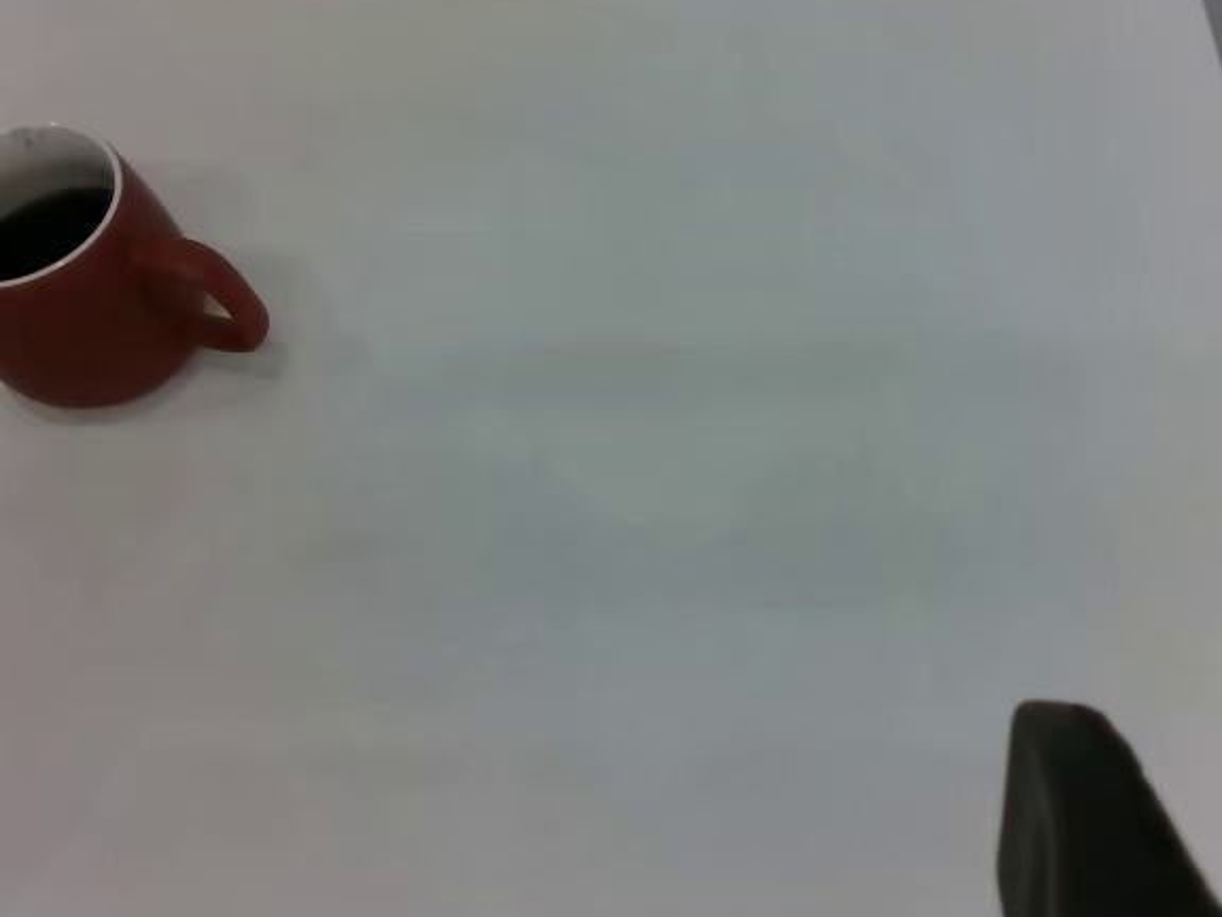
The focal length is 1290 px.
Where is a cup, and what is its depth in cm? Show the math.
Pixel: (96, 319)
Endpoints: (134, 170), (134, 400)
Size in pixels = 400 − 170 = 230 px
Physical size ≈ 9.4 cm
Distance from the camera = focal length × physical size ÷ size in pixels = 1290 × 9.4 ÷ 230 = 52.7 cm
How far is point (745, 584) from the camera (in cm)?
50.0
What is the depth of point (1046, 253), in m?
0.576
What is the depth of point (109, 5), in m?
0.641
